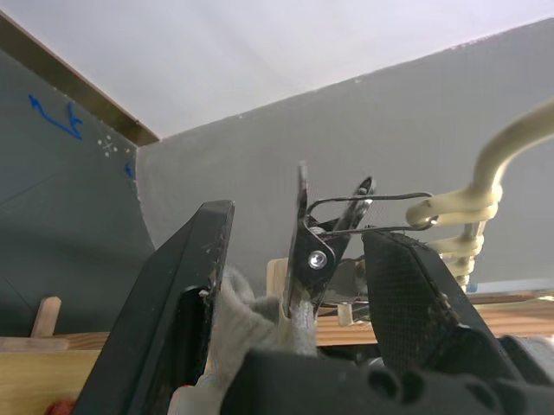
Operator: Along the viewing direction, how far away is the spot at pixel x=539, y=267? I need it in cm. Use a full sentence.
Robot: The spot at pixel x=539, y=267 sits 60.2 centimetres from the camera.
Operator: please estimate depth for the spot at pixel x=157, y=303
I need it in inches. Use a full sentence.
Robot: The camera sees the spot at pixel x=157, y=303 at a depth of 2.4 inches.
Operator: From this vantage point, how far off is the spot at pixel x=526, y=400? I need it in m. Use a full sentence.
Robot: From where the picture was taken, the spot at pixel x=526, y=400 is about 0.047 metres away.
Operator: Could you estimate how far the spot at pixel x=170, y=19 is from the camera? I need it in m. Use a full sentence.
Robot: The depth of the spot at pixel x=170, y=19 is 0.702 metres.
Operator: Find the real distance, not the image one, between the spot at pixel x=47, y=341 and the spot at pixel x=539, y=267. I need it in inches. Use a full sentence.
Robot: The distance separating the spot at pixel x=47, y=341 and the spot at pixel x=539, y=267 is roughly 36.2 inches.
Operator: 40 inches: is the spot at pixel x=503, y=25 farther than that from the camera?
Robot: nope
